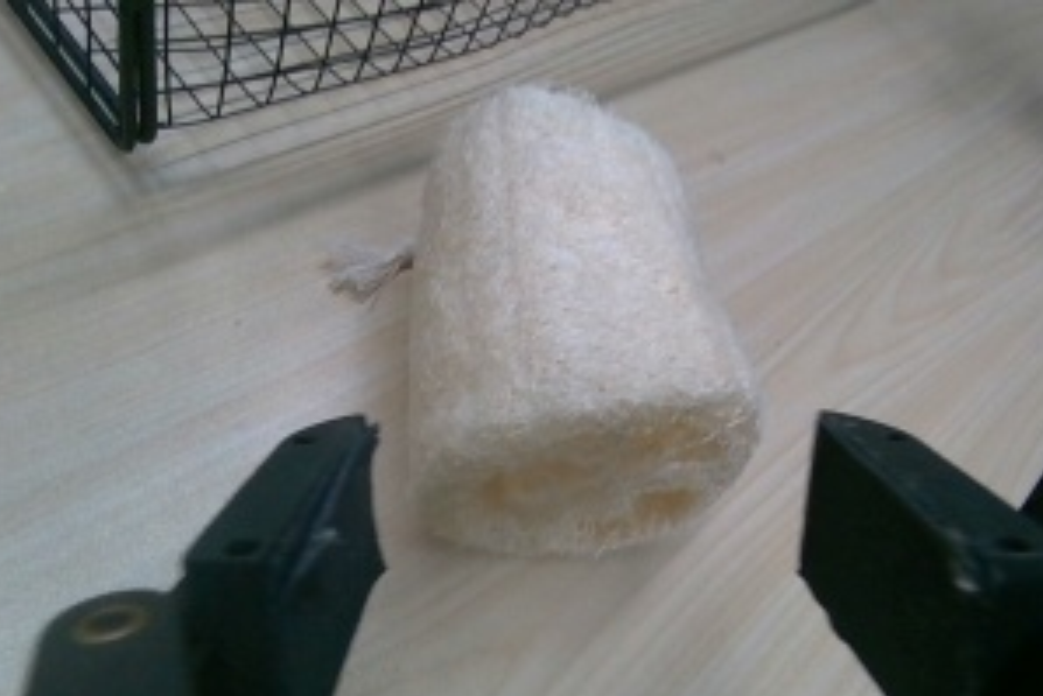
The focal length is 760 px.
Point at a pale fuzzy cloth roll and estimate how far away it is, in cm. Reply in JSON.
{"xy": [582, 382], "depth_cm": 11.6}
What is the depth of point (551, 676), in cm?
15.8
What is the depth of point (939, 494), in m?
0.078
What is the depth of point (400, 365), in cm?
17.7
